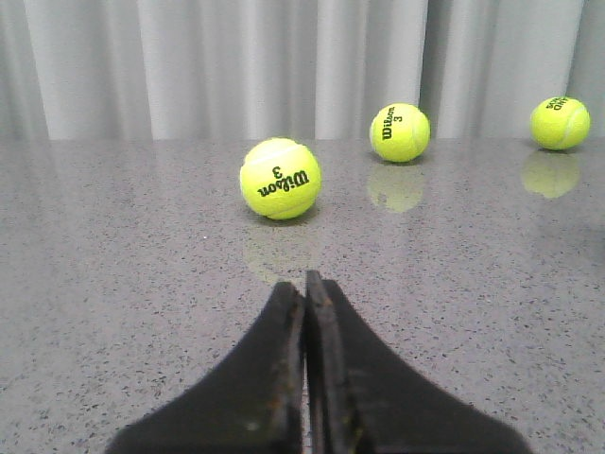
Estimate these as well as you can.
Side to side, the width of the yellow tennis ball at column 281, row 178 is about 65 millimeters.
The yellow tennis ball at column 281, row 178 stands 63 millimeters high.
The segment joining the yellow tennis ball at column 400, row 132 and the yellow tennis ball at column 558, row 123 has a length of 204 millimeters.
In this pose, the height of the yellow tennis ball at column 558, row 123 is 58 millimeters.
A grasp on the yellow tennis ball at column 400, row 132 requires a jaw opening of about 66 millimeters.
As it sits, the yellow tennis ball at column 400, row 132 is 61 millimeters tall.
